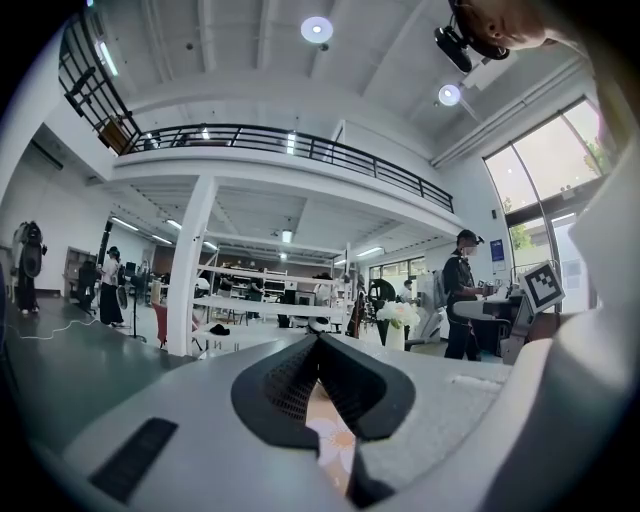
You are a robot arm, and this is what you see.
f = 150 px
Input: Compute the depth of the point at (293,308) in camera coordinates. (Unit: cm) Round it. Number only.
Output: 209
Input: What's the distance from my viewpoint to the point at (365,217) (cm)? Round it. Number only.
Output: 308
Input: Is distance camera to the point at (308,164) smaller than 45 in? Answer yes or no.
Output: no
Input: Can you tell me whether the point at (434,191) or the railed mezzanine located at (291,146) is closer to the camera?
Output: railed mezzanine located at (291,146)
